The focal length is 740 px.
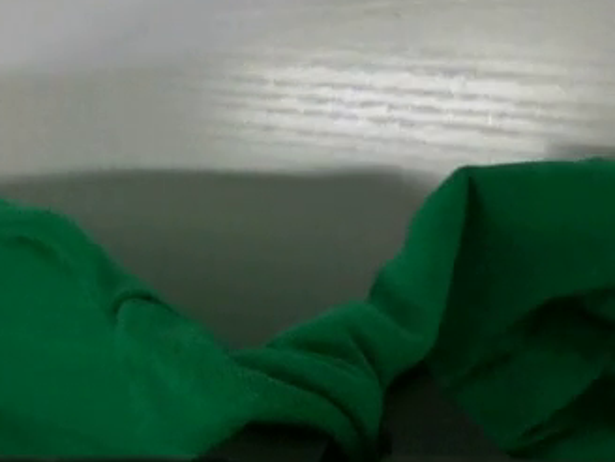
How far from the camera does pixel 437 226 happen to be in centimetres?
16.2

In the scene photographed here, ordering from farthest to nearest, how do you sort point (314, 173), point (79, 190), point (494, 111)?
point (79, 190) → point (314, 173) → point (494, 111)

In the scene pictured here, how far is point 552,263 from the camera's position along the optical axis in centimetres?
17.3

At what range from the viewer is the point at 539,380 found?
17.7 centimetres

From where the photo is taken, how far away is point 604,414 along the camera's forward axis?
0.583 feet

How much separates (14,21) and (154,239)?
0.09m

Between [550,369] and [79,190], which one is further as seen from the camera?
[79,190]

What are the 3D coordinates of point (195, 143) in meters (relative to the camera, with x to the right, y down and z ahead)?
(-0.034, -0.027, 0.240)

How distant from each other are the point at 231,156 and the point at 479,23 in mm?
87

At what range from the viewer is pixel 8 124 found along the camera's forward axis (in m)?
0.28

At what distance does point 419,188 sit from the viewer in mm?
207

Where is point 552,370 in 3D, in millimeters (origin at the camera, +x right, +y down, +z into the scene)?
(61, 35, 177)

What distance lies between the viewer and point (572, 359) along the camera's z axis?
0.581 feet

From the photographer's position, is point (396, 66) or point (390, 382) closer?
point (390, 382)

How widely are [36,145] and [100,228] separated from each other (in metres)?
0.04

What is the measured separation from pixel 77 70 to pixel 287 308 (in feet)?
0.35

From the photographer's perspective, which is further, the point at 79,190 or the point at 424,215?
the point at 79,190

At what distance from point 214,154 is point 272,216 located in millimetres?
27

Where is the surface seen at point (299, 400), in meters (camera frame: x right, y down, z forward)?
(-0.001, 0.023, 0.099)

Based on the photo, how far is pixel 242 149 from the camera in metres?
0.23

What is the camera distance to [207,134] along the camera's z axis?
0.24 m

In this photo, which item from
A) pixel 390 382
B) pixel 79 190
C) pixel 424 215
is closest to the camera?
pixel 390 382

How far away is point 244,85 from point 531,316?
111 mm
